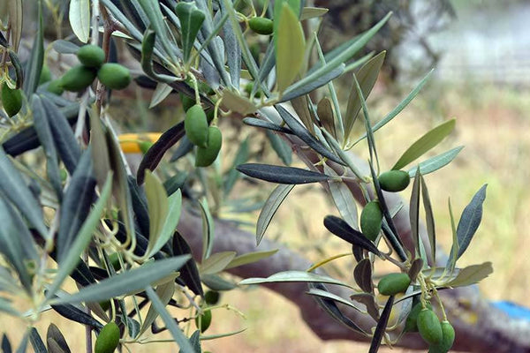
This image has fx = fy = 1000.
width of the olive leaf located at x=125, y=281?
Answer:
0.9cm
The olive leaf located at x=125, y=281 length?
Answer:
6.5cm
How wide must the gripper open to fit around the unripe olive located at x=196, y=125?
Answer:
1.2cm
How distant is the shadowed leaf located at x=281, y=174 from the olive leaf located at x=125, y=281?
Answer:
15.0cm
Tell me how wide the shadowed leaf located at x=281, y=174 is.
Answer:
0.9cm
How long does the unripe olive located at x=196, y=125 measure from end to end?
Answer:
2.1cm
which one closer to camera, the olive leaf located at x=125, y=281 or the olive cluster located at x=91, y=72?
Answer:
the olive leaf
